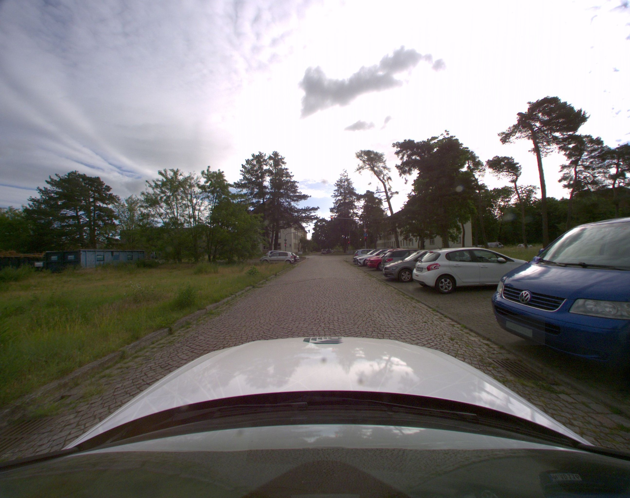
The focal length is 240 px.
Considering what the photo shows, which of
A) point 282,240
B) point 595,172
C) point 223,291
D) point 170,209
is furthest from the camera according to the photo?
point 282,240

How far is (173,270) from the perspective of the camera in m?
19.3

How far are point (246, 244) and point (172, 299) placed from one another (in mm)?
16460

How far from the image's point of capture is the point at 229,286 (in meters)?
9.41

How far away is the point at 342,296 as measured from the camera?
7595 millimetres

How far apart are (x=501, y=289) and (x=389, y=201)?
1684 inches

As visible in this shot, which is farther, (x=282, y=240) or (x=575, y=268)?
(x=282, y=240)

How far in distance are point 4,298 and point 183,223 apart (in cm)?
1595

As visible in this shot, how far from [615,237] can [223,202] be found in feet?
85.0

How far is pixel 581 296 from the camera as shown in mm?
2726

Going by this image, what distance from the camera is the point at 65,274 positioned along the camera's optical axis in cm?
1515

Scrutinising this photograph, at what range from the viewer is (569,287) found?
9.25ft

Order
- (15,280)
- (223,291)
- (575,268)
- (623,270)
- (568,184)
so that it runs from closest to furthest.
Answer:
(623,270) < (575,268) < (223,291) < (15,280) < (568,184)

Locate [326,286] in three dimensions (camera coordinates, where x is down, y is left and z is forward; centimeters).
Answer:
(158, -28, 980)

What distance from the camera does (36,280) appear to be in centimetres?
1324

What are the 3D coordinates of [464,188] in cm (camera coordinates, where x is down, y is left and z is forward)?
(-579, -1449, 2347)

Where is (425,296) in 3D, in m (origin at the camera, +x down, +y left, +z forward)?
(1.54, -3.38, 7.52)

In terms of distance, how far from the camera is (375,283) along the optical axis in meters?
10.5

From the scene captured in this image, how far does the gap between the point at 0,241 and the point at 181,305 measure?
75669mm

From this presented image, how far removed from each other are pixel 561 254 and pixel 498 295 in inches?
47.0

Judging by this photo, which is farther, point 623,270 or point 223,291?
point 223,291

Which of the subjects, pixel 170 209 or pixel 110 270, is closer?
pixel 110 270

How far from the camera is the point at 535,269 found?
11.5 feet
